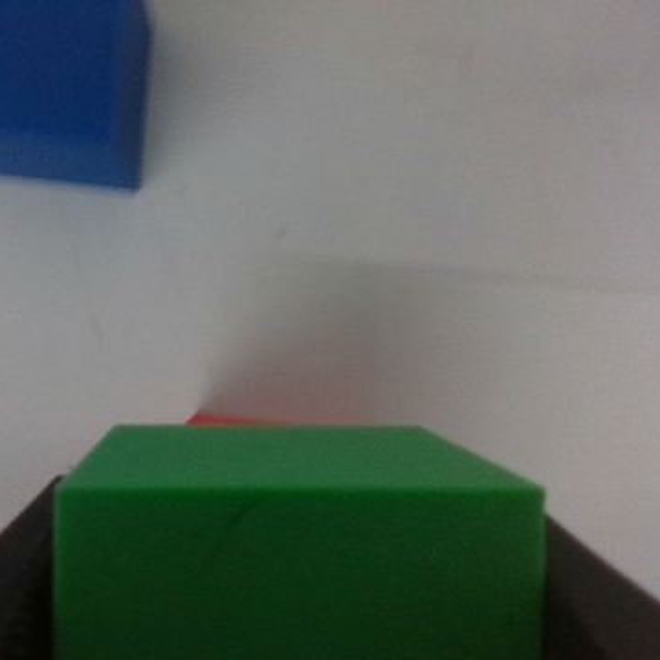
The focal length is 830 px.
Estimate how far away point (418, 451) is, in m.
0.13
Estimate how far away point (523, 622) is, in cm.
8.9
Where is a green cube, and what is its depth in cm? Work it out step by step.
Pixel: (266, 541)
Opposite edges: (55, 542), (543, 542)
Size in the image = 543 - 55 = 488 px
True size ~ 5.4 cm
Depth = focal length * true size / size in the image = 830 * 5.4 / 488 = 9.2 cm
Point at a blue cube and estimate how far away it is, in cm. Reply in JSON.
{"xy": [17, 72], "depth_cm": 17.8}
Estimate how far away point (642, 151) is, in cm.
22.7
